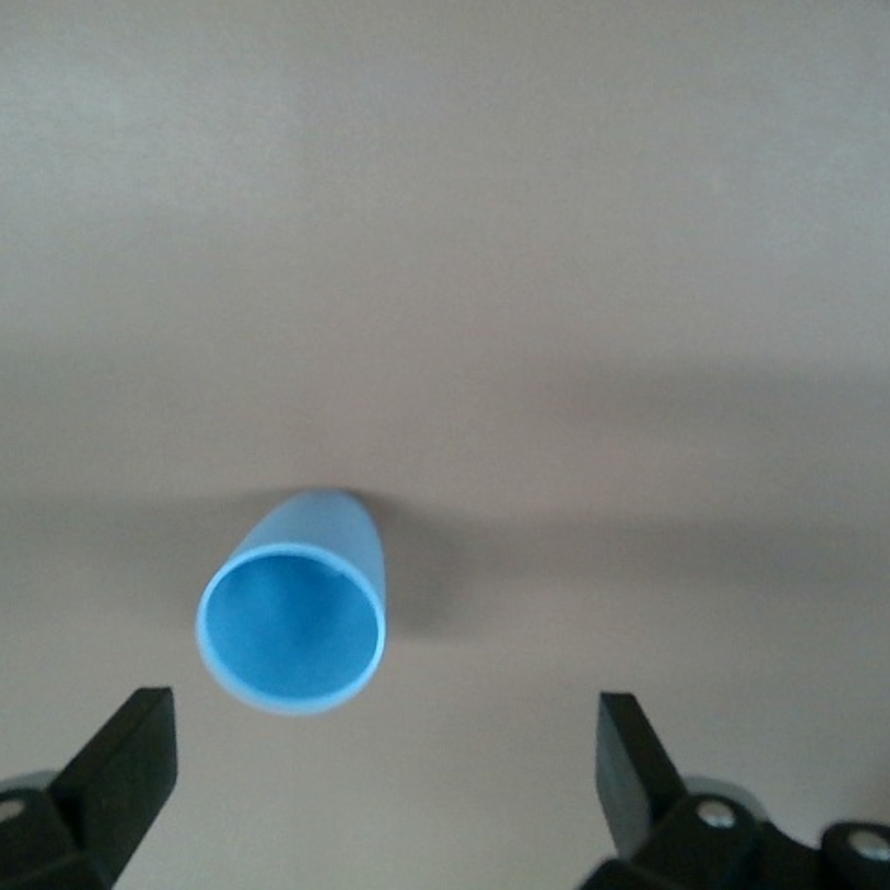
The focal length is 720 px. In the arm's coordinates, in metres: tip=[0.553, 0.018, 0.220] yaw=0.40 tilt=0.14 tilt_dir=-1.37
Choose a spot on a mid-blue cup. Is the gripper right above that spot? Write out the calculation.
Mid-blue cup: pixel (292, 622)
Spot straight below the gripper: (427, 452)
Error right in the picture ≈ -0.069 m
Error up in the picture ≈ -0.079 m
Picture right, in the arm's axes = (cos(yaw), sin(yaw)) = (cos(0.40), sin(0.40)) = (0.921, 0.389)
Picture up, in the arm's axes = (-sin(yaw), cos(yaw)) = (-0.389, 0.921)
Move = error right × picture right + error up × picture up = -0.069 × (0.921, 0.389) + (-0.079) × (-0.389, 0.921) = (-0.033, -0.100) m
Goal = tip + move = (0.553, 0.018) + (-0.033, -0.100) = (0.520, -0.082) m
Length of the move = √((-0.033)² + (-0.100)²) = 0.105 m
Lined up (within 0.02 m)? 0.105 ≥ 0.02, so no
